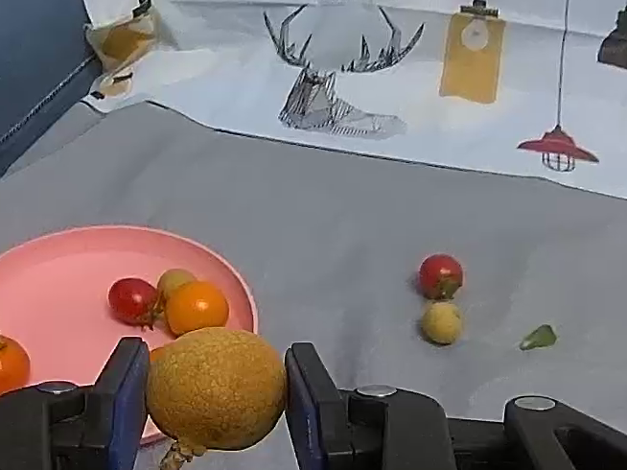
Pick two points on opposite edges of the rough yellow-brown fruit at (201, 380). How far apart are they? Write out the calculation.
Actual size ≈ 2.4 cm
Edge pixels: (181, 337), (235, 449)
Apparent size = √((235 − 181)² + (449 − 337)²) = 124 px
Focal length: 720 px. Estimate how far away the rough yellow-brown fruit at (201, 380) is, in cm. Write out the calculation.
Depth = focal length × actual size / apparent size = 720 × 2.4 / 124 = 13.9 cm
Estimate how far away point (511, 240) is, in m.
0.53
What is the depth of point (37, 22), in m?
0.67
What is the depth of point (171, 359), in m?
0.14
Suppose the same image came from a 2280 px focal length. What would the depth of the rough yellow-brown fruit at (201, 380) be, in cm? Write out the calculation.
Depth = focal length × actual size / apparent size = 2280 × 2.4 / 124 = 44.1 cm
